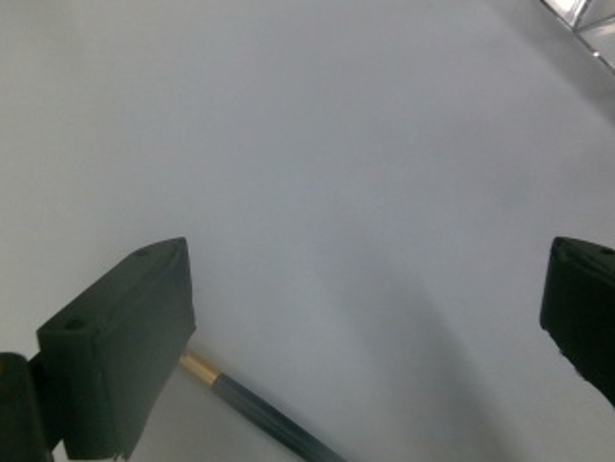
[request] i need the depth for pixel (418, 189)
[reply] 7.1 in
[request] i need the depth for the pen near (250, 405)
[reply] 6.1 in
[request] i need the depth for pixel (106, 143)
[reply] 8.5 in
[request] i need the depth for pixel (525, 337)
[reply] 5.9 in
